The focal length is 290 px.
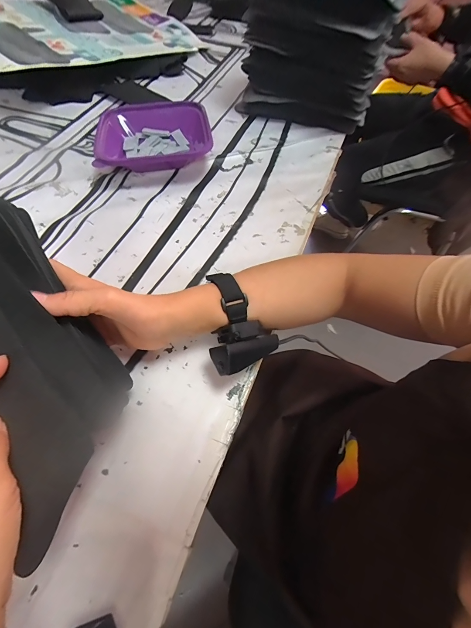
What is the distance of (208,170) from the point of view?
48.7 cm

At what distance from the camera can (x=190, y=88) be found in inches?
24.42

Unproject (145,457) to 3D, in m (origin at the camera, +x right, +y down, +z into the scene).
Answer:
(-0.085, 0.135, 0.268)

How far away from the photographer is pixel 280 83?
49.8cm

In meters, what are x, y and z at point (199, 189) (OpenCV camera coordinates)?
(-0.059, -0.202, 0.464)

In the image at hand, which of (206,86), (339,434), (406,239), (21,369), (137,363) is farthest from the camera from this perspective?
(406,239)

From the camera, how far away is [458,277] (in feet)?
0.787

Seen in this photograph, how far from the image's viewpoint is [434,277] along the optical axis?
256 mm

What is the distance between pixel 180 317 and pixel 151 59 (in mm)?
667

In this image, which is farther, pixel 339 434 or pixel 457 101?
pixel 457 101

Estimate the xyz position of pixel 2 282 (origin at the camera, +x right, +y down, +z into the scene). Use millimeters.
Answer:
(-161, -22, 198)

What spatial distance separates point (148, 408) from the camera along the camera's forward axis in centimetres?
29.1

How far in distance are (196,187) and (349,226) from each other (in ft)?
2.869

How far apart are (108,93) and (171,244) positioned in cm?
41.4

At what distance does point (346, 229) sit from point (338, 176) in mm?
371

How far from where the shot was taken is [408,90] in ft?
2.877

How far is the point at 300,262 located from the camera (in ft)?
1.066

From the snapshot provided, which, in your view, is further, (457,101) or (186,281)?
(457,101)

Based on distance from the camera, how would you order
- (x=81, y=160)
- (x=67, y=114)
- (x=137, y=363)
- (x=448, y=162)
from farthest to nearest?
(x=448, y=162), (x=67, y=114), (x=81, y=160), (x=137, y=363)

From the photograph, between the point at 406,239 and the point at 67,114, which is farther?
the point at 406,239

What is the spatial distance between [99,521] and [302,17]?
2.150 ft

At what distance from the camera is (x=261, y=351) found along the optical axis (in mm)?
292

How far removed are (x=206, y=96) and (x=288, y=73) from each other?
0.194 metres
